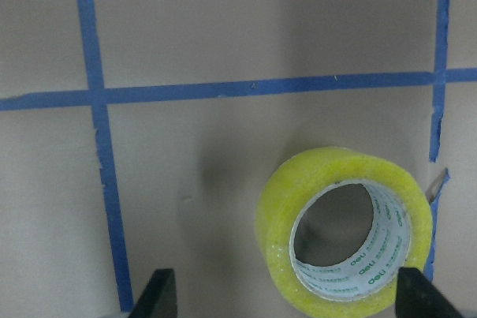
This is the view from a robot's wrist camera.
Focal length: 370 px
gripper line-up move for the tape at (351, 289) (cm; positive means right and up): (5, -5)
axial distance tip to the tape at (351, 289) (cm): 9
